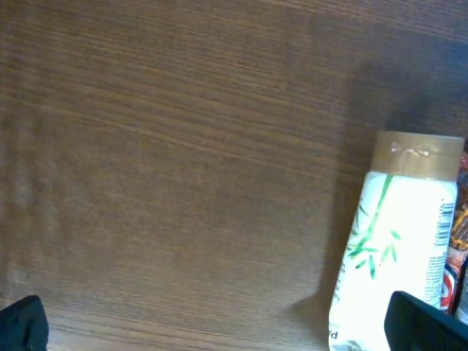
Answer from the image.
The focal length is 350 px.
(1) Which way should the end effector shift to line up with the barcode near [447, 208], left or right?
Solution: Right.
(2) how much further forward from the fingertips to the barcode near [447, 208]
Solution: Approximately 10.2 cm.
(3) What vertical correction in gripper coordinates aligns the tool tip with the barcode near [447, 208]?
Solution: Down 2.3 cm.
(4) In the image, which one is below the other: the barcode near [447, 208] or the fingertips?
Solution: The fingertips.
